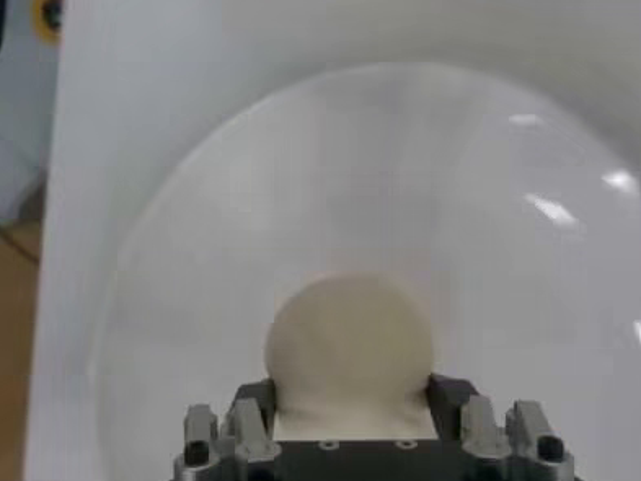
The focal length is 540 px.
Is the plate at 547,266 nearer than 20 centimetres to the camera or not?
No.
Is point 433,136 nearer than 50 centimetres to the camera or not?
Yes.
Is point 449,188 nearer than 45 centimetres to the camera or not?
Yes.
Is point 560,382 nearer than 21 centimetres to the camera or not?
No.
